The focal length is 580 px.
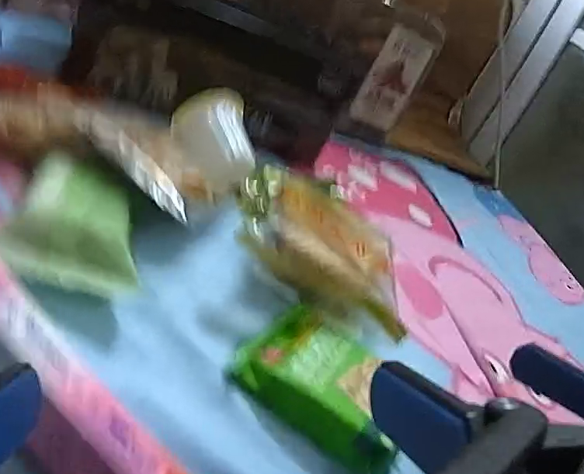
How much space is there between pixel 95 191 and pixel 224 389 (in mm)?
99

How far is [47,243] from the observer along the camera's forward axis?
201mm

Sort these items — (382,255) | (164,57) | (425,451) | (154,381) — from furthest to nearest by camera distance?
1. (164,57)
2. (382,255)
3. (154,381)
4. (425,451)

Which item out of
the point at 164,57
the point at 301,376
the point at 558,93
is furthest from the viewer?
the point at 558,93

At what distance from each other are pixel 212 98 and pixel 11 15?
228mm

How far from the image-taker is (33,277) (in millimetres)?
204

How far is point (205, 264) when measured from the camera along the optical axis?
0.888 feet

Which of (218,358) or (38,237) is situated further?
(218,358)

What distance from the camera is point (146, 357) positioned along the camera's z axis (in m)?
0.207

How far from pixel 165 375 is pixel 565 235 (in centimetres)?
67.2

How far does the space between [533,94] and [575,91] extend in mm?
66

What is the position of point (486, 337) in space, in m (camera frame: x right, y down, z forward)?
(0.131, 0.066, 0.369)

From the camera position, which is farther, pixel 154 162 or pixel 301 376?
pixel 154 162

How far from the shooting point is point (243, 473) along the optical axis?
18.7cm

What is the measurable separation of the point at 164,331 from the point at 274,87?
0.223m

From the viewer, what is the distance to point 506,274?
48.4cm

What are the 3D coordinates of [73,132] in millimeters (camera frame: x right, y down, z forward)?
(-99, -49, 249)

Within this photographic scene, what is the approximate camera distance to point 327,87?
0.403m

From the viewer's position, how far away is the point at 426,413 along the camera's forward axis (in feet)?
0.384

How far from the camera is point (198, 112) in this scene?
330 mm

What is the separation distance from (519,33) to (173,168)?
700 mm

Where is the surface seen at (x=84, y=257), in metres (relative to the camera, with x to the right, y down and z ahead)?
(-0.077, 0.008, 0.206)

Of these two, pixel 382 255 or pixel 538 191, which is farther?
pixel 538 191
